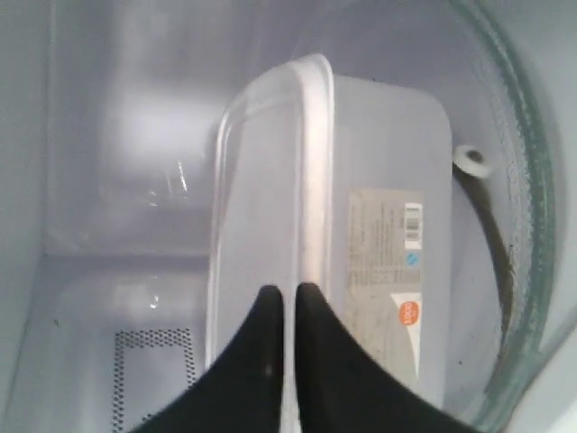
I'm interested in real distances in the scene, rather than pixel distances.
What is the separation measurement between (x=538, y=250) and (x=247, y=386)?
11.6cm

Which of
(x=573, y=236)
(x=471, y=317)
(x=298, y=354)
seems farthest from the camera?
(x=471, y=317)

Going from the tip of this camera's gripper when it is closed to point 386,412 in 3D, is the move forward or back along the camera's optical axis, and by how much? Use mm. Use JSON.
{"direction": "back", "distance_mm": 57}

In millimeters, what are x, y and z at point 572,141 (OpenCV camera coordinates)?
(88, -17, 138)

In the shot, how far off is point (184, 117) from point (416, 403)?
321 millimetres

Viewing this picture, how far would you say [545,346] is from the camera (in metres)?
0.14

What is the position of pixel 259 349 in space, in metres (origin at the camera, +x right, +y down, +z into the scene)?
(-0.005, 0.028, 0.083)

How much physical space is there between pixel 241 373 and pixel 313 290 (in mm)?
39

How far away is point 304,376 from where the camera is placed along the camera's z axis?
8.0 centimetres

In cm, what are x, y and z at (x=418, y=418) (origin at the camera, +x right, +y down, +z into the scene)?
(1.8, 3.0, 6.1)

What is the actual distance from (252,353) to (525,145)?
0.395 feet

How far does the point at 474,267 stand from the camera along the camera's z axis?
16.4cm

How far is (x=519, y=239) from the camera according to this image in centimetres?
15.1

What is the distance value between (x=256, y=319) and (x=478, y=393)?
105mm

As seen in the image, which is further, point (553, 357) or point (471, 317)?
point (471, 317)

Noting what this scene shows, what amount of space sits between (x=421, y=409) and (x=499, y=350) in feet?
0.35

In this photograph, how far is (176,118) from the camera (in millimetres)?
355

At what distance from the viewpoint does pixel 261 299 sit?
0.343ft

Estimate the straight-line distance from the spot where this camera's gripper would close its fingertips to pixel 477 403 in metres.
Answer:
0.09

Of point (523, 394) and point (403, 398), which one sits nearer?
point (403, 398)

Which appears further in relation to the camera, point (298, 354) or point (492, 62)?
point (492, 62)

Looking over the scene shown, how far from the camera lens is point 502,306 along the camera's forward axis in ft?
0.51

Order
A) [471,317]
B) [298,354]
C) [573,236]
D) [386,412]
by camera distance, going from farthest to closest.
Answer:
1. [471,317]
2. [573,236]
3. [298,354]
4. [386,412]

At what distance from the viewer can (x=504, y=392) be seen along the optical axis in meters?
0.15

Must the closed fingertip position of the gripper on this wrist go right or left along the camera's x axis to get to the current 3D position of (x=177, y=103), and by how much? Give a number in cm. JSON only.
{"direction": "left", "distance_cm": 8.5}

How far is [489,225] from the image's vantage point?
16.0 cm

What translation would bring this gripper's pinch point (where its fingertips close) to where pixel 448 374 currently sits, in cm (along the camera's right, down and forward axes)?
(6.0, 3.4, 4.6)
